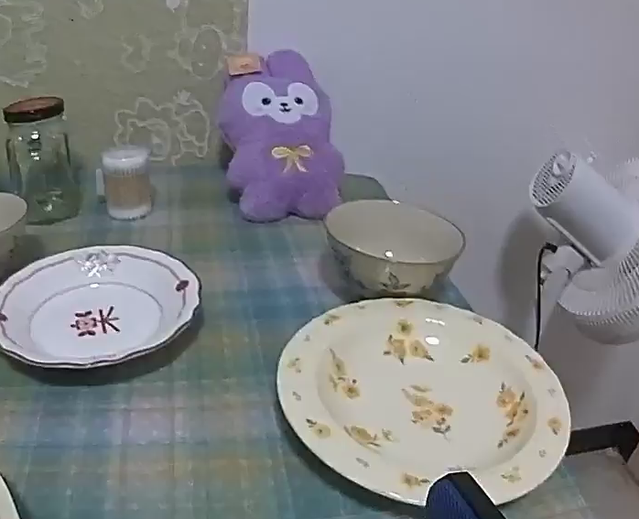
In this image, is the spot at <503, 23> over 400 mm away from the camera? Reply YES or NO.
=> YES
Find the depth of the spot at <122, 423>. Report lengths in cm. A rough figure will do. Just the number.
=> 35
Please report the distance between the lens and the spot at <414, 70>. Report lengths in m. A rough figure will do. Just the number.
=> 0.76
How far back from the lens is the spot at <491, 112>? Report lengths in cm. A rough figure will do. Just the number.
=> 81
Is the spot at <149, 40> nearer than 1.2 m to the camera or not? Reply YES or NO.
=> YES
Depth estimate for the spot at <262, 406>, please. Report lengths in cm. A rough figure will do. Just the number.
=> 38
